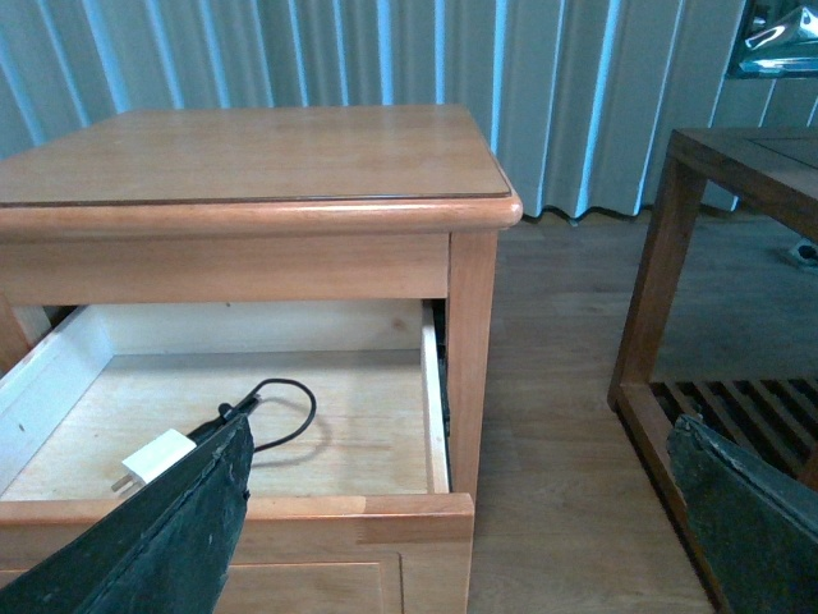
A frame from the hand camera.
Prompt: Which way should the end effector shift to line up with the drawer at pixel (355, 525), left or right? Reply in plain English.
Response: Looks like left.

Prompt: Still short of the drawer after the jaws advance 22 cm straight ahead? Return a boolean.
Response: false

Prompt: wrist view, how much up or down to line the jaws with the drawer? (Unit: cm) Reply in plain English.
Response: 15.5 cm down relative to the gripper axis.

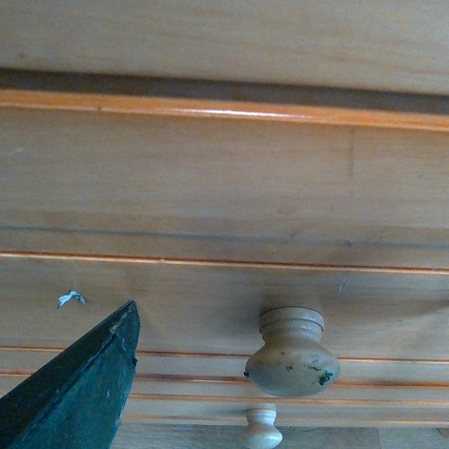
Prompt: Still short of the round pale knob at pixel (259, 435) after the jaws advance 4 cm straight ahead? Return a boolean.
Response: true

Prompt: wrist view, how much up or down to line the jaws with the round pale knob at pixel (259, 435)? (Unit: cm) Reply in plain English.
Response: 16.1 cm down relative to the gripper axis.

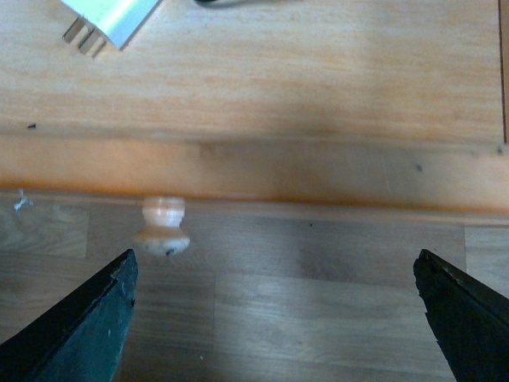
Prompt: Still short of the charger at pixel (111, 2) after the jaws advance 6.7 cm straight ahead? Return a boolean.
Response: true

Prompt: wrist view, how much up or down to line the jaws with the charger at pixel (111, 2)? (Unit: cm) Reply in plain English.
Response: 6.2 cm up relative to the gripper axis.

